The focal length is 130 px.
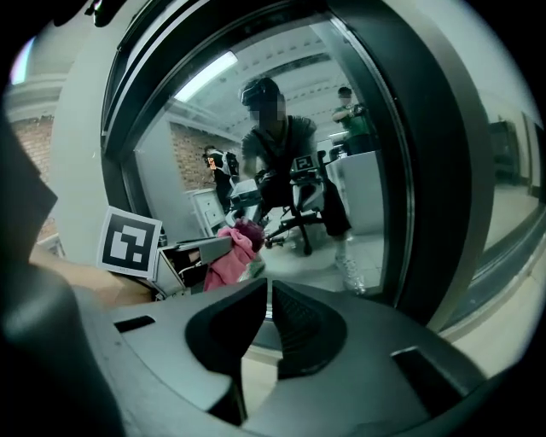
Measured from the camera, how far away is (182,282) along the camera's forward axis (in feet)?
0.451

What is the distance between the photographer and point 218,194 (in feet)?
6.501

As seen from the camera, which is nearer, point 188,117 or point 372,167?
point 372,167

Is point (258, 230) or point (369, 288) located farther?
point (369, 288)

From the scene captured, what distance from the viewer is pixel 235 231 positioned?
23.9cm

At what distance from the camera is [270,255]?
0.952 m

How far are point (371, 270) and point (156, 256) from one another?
752mm

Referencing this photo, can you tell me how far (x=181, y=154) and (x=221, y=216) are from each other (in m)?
1.516

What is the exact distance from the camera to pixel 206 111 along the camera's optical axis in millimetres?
2218

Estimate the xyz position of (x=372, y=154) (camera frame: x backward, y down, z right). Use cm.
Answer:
(-64.6, -39.7, 65.9)

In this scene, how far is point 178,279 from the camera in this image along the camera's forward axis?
134mm

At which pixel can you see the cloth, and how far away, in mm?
(228, 259), 216 mm

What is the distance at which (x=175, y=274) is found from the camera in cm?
13.1

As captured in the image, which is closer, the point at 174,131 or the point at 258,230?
the point at 258,230

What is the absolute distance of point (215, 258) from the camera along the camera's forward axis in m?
0.195

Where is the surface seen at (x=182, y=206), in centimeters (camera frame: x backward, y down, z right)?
(-71.7, -5.7, -53.7)

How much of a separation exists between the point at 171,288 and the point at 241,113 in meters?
3.942

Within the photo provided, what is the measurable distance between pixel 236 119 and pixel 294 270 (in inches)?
154.27
